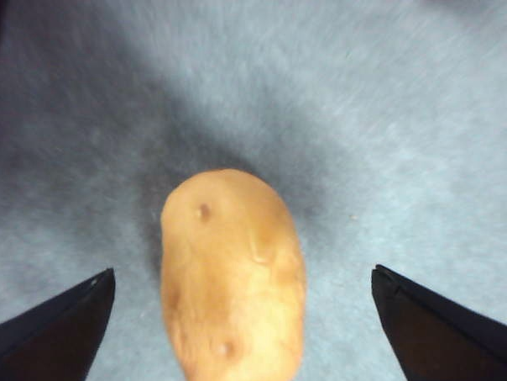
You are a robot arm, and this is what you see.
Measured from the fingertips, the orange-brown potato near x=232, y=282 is 0.4 centimeters away.
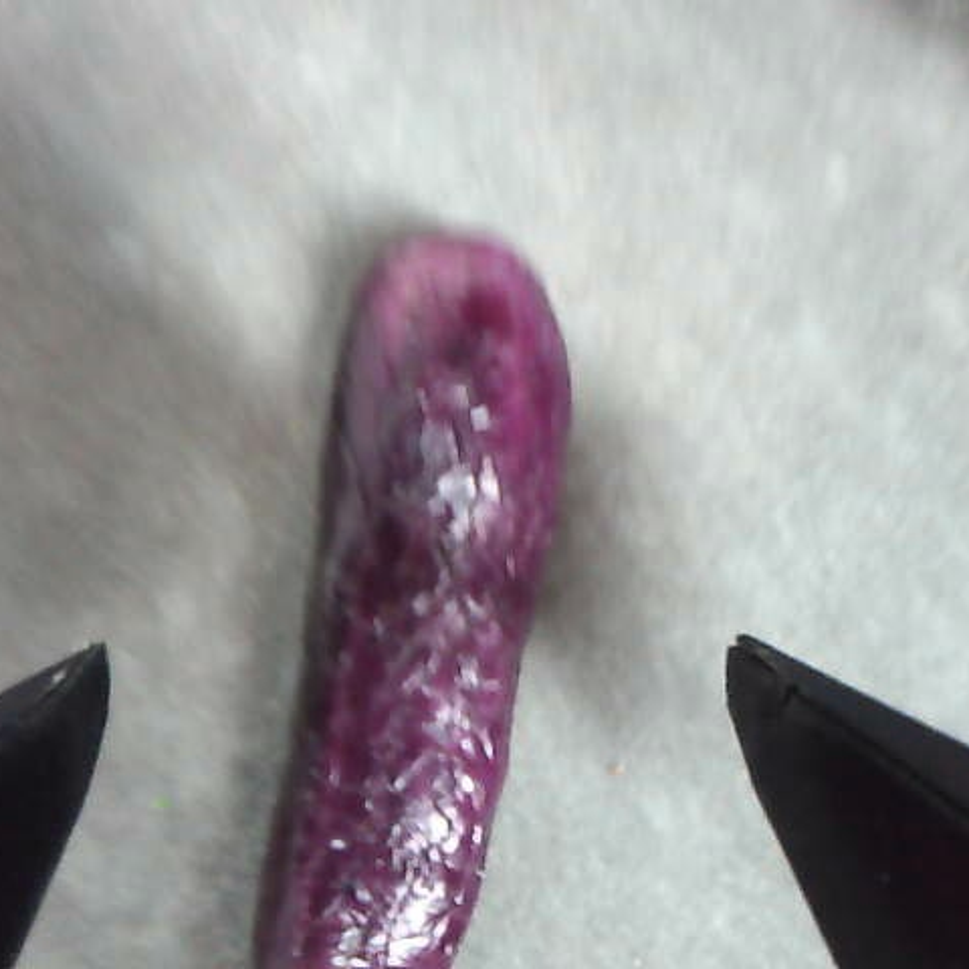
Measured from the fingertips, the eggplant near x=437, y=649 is 1.2 centimeters away.
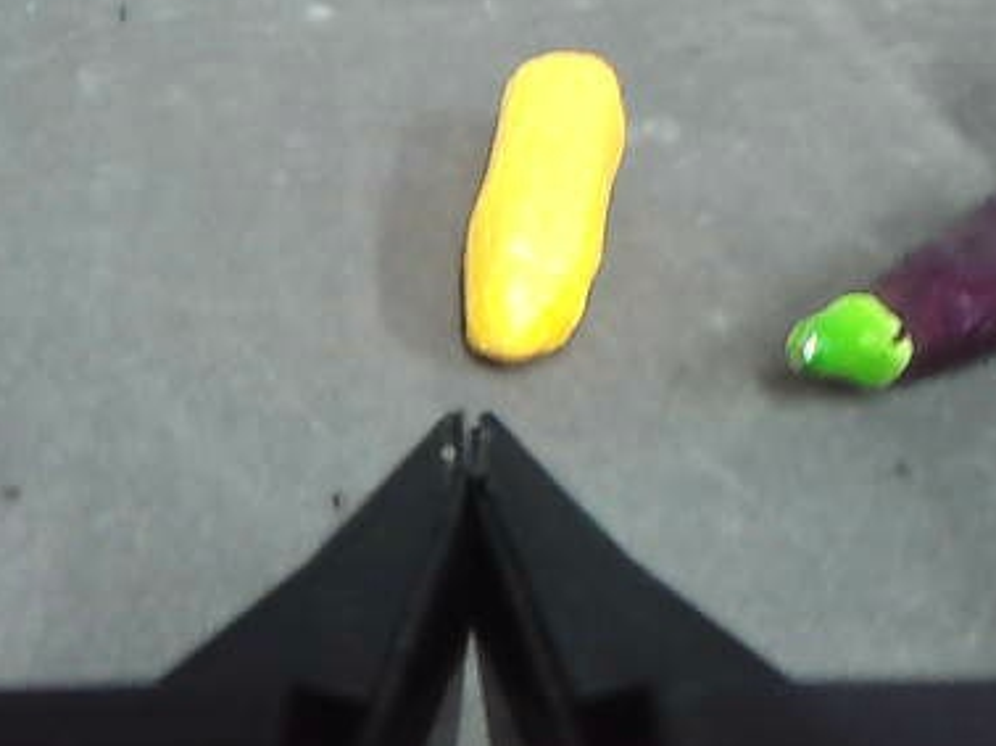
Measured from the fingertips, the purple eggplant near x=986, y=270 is 25.2 centimeters away.
